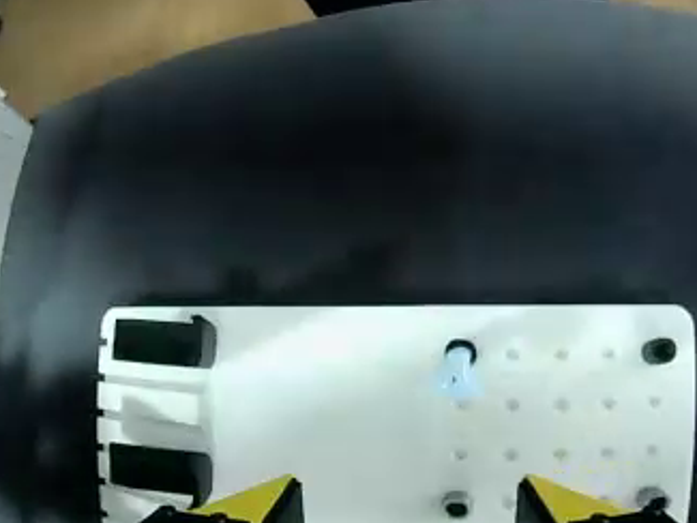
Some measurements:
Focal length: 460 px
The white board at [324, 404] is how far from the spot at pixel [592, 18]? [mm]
252 mm
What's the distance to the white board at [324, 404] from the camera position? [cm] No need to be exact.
18 cm
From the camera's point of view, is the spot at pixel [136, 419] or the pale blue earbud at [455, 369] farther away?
the spot at pixel [136, 419]
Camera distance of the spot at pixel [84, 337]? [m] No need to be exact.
0.25 m
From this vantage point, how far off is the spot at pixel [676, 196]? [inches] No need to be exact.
7 in
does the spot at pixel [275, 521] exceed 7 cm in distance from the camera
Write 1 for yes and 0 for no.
1
